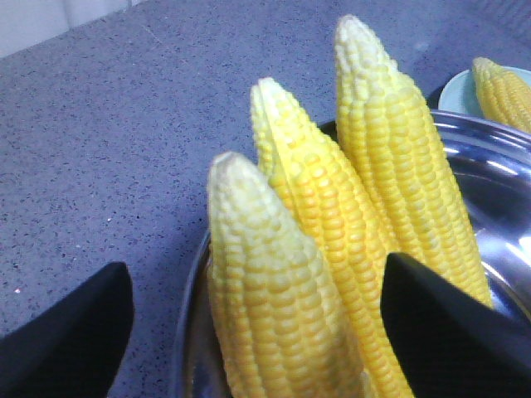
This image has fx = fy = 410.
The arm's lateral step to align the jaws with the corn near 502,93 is 0.23 m right.
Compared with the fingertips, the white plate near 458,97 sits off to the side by 0.21 m right.
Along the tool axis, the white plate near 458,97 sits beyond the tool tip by 0.32 m.
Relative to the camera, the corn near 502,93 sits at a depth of 0.38 m.
